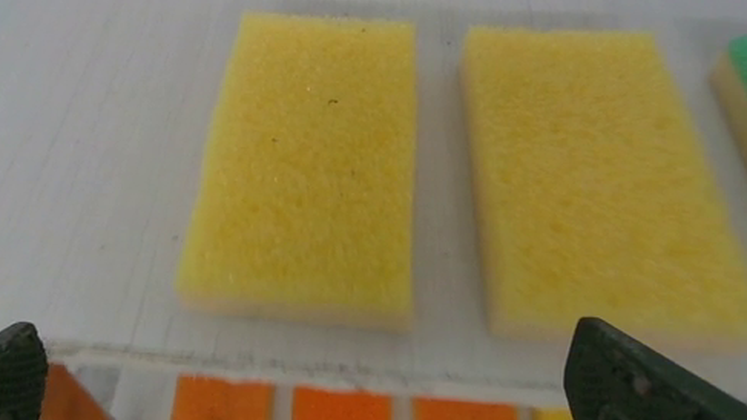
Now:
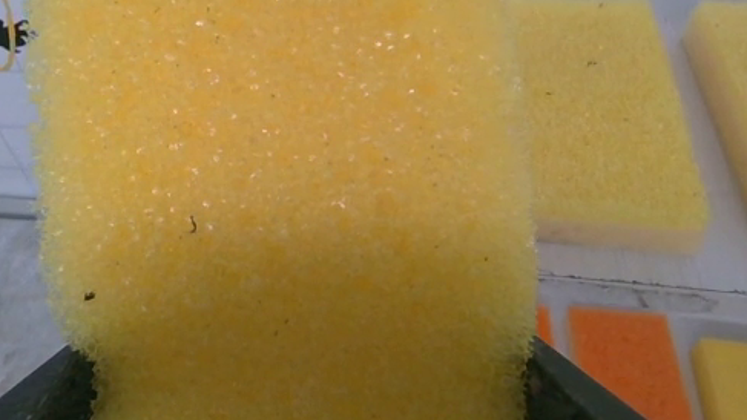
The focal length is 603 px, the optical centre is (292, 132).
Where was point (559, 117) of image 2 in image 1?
[277, 170]
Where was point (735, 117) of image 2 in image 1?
[479, 166]
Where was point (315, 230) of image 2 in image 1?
out of view
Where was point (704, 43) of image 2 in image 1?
[467, 76]
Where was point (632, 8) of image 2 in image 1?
[394, 34]
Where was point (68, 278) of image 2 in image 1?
out of view
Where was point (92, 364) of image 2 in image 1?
on the gripper
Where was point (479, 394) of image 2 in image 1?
out of view
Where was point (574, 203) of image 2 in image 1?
[269, 280]
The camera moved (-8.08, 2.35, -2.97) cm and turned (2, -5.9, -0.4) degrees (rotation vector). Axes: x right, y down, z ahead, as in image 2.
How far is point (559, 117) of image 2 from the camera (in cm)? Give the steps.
In image 1: (277, 170)
Lens distortion: small
Without the rotation = (277, 170) rotated by (-2, 5.9, 0.4) degrees = (339, 191)
Shift in x = 339 - 559 = -220 px
Pixels from centre = 339 - 292 = 47 px
Depth = (focal length * move right - pixels from centre * move ahead) / shift = (603 * (-8.08) - 47 * (-2.97)) / (-220) = (-4872.24 - (-139.59)) / (-220) = -4732.65 / (-220) = 21.5 cm
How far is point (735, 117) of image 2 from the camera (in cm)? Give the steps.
In image 1: (479, 166)
Lens distortion: small
Without the rotation = (479, 166) rotated by (-2, 5.9, 0.4) degrees = (550, 190)
Shift in x = 550 - 735 = -185 px
Pixels from centre = 550 - 292 = 258 px
Depth = (focal length * move right - pixels from centre * move ahead) / shift = (603 * (-8.08) - 258 * (-2.97)) / (-185) = (-4872.24 - (-766.26)) / (-185) = -4105.98 / (-185) = 22.2 cm
